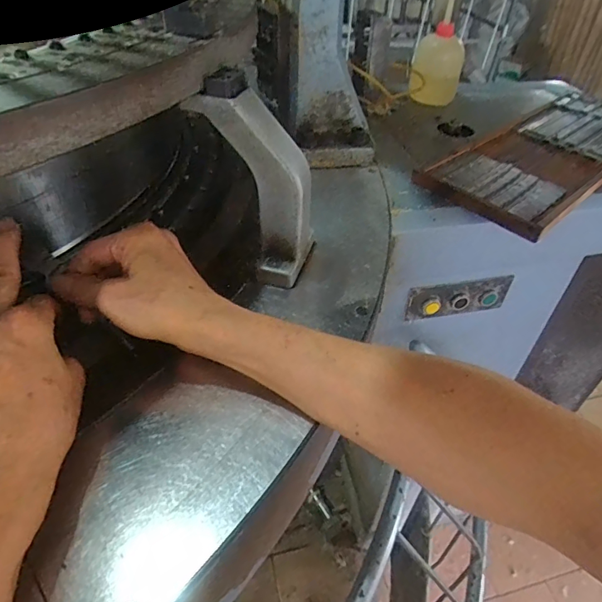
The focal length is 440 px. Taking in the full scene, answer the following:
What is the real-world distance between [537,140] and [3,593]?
30.00 inches

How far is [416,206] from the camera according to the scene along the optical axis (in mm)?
523

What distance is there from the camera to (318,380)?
29.0cm

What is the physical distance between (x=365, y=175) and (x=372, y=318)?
261 mm

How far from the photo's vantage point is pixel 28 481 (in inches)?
9.25

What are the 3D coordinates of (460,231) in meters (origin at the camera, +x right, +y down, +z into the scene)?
(0.195, -0.084, 0.529)

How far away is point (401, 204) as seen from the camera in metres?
0.525

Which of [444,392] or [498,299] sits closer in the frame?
[444,392]

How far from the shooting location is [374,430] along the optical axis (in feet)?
0.930

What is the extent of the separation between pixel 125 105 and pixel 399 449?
0.267 metres

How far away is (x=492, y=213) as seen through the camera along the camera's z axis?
508 millimetres

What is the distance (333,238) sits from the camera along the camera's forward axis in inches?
18.45

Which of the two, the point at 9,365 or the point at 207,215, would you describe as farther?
the point at 207,215

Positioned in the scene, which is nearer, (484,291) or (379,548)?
(379,548)

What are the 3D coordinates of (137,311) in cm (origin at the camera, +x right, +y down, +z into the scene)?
(-10.9, 0.7, 30.2)

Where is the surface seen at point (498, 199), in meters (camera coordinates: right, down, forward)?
(0.236, -0.122, 0.518)

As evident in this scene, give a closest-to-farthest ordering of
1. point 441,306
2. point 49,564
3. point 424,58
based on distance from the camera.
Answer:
point 49,564
point 441,306
point 424,58

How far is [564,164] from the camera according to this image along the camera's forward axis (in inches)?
24.12

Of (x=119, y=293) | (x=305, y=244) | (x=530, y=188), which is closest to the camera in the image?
(x=119, y=293)

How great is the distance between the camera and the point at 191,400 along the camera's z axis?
322 mm

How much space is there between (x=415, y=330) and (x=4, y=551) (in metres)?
0.550

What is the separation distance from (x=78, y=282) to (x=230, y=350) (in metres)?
0.126

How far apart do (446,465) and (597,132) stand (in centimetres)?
65.5
